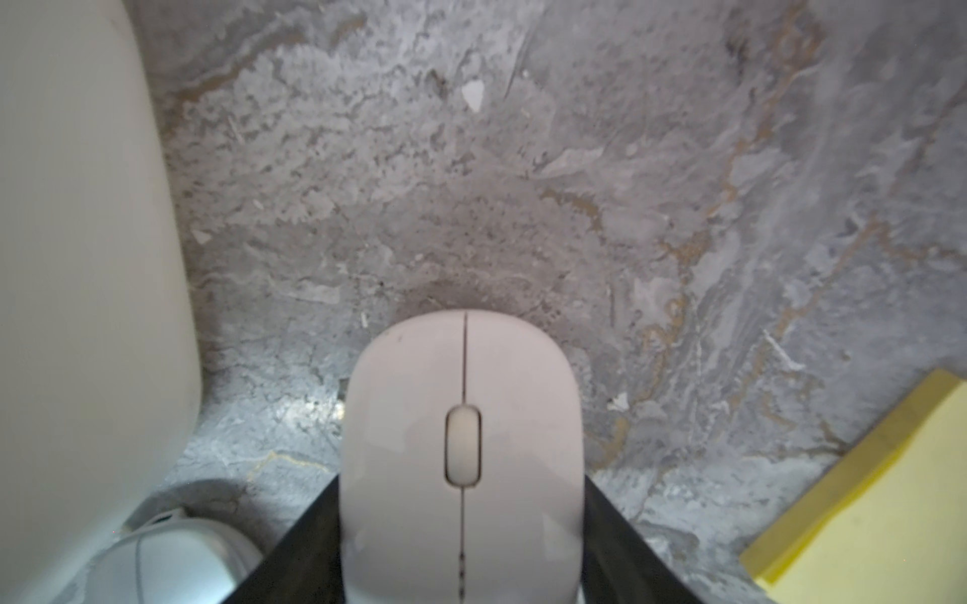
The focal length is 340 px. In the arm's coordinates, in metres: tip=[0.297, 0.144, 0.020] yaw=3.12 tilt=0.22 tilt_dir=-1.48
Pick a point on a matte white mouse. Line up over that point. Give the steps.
Matte white mouse: pixel (461, 483)
Spot straight below the gripper: (467, 490)
Gap right in the image ≈ -0.001 m
Gap up in the image ≈ 0.018 m
Image right, in the arm's axes = (cos(yaw), sin(yaw)) = (cos(3.12), sin(3.12)) = (-1.000, 0.022)
Image up, in the arm's axes = (-sin(yaw), cos(yaw)) = (-0.022, -1.000)
Move = gap right * image right + gap up * image up = -0.001 * (-1.000, 0.022) + 0.018 * (-0.022, -1.000) = (0.001, -0.018) m
Goal = tip + move = (0.297, 0.144) + (0.001, -0.018) = (0.298, 0.126) m
Length of the move = sqrt(0.001^2 + (-0.018)^2) = 0.018 m
Lined up before the move (within 0.02 m)? 0.018 < 0.02, so yes
